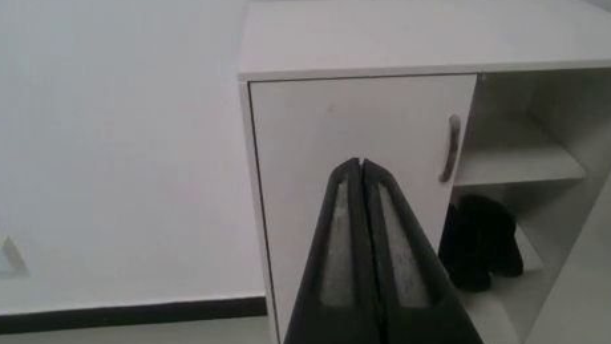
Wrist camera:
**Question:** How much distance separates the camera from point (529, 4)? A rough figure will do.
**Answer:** approximately 0.63 m

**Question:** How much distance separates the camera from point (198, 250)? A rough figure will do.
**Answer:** approximately 0.95 m

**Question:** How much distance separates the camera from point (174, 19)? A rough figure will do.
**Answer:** approximately 0.68 m

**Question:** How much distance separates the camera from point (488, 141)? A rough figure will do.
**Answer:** approximately 0.71 m

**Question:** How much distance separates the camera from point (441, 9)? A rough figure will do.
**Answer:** approximately 0.61 m

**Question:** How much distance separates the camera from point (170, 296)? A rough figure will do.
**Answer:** approximately 1.02 m

